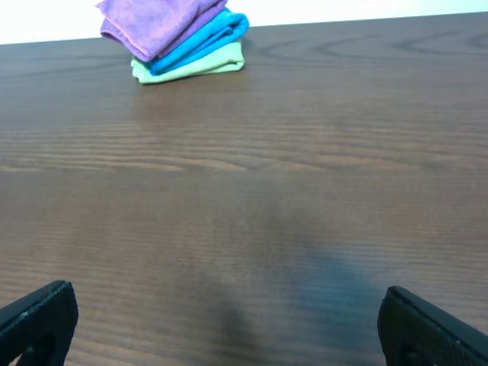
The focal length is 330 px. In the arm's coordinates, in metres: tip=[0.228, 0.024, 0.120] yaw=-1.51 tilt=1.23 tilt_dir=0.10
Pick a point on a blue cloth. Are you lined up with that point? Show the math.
Blue cloth: at (228, 25)
Where the gripper would land if it went straight down: below the picture
Error right in the picture: about -0.005 m
Error up in the picture: about 0.419 m
Picture right, in the arm's axes = (cos(yaw), sin(yaw)) = (cos(-1.51), sin(-1.51)) = (0.061, -0.998)
Picture up, in the arm's axes = (-sin(yaw), cos(yaw)) = (0.998, 0.061)
Move = error right * picture right + error up * picture up = -0.005 * (0.061, -0.998) + 0.419 * (0.998, 0.061) = (0.418, 0.031) m
New position = tip + move = (0.228, 0.024) + (0.418, 0.031) = (0.646, 0.055) m
Distance to move = sqrt(0.418^2 + 0.031^2) = 0.419 m
Lined up (within 0.02 m)? 0.419 >= 0.02, so no
